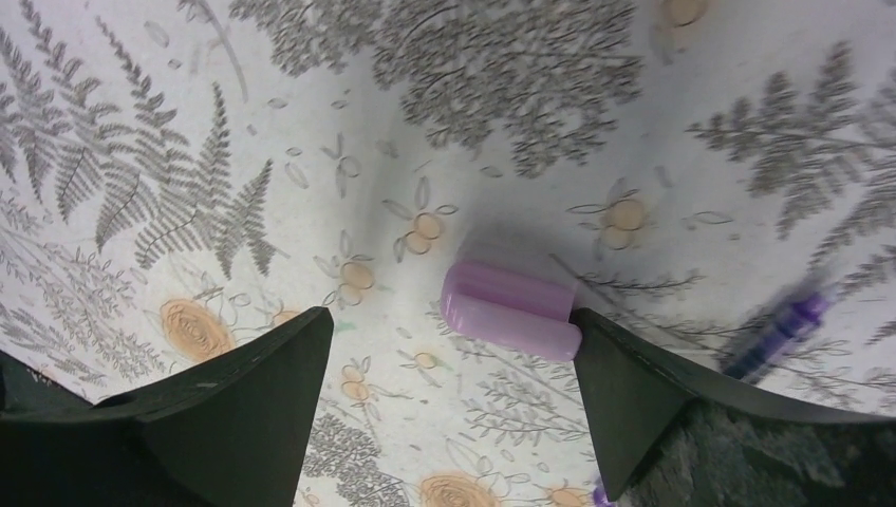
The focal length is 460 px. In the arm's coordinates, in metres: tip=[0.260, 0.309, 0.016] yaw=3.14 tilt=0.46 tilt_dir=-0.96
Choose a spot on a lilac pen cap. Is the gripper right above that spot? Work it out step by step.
Lilac pen cap: pixel (512, 308)
Spot straight below the gripper: (449, 314)
Gap right in the picture ~ 0.020 m
Gap up in the picture ~ 0.005 m
Picture right, in the arm's axes = (cos(yaw), sin(yaw)) = (cos(3.14), sin(3.14)) = (-1.000, 0.002)
Picture up, in the arm's axes = (-sin(yaw), cos(yaw)) = (-0.002, -1.000)
Move = gap right * picture right + gap up * picture up = 0.020 * (-1.000, 0.002) + 0.005 * (-0.002, -1.000) = (-0.020, -0.005) m
Target = tip + move = (0.260, 0.309) + (-0.020, -0.005) = (0.240, 0.304) m
Length of the move = sqrt((-0.020)**2 + (-0.005)**2) = 0.021 m
Lined up (within 0.02 m)? 0.021 >= 0.02, so no
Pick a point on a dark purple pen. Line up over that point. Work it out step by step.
Dark purple pen: pixel (783, 331)
Spot straight below the gripper: (449, 314)
Gap right in the picture ~ 0.096 m
Gap up in the picture ~ 0.008 m (measured in the arm's xy plane; from this camera angle, the point appears below the landing spot)
Picture right, in the arm's axes = (cos(yaw), sin(yaw)) = (cos(3.14), sin(3.14)) = (-1.000, 0.002)
Picture up, in the arm's axes = (-sin(yaw), cos(yaw)) = (-0.002, -1.000)
Move = gap right * picture right + gap up * picture up = 0.096 * (-1.000, 0.002) + 0.008 * (-0.002, -1.000) = (-0.096, -0.008) m
Target = tip + move = (0.260, 0.309) + (-0.096, -0.008) = (0.164, 0.301) m
Length of the move = sqrt((-0.096)**2 + (-0.008)**2) = 0.096 m
Already lined up (within 0.02 m)? 0.096 >= 0.02, so no
